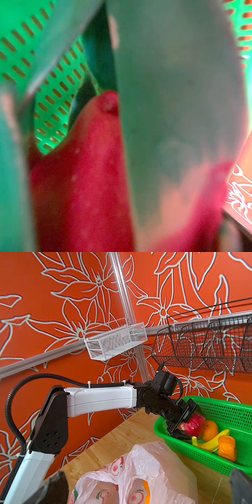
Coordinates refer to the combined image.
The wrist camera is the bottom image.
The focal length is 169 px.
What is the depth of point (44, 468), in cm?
36.0
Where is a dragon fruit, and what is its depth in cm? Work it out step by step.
Pixel: (195, 424)
Edges: (187, 434), (200, 414)
Size in pixels = sqrt((200 - 187)^2 + (434 - 414)^2) = 24 px
True size ≈ 7.6 cm
Distance = focal length * true size / size in pixels = 169 * 7.6 / 24 = 53.5 cm
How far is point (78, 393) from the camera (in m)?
0.383
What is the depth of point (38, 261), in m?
0.631
